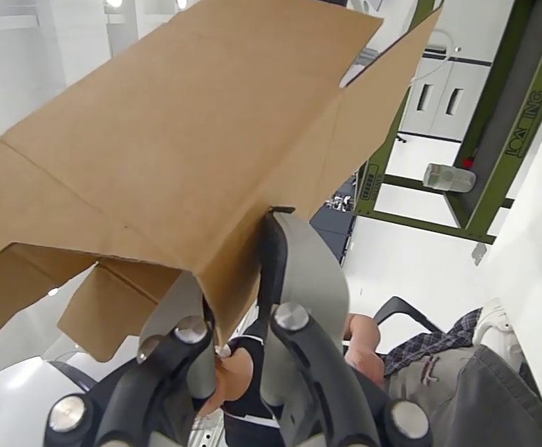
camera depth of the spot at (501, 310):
557 mm
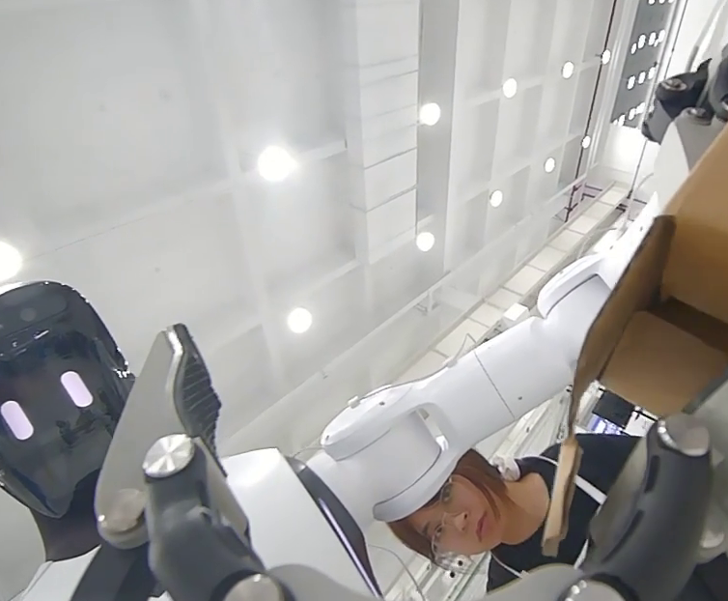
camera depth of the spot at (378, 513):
483 mm
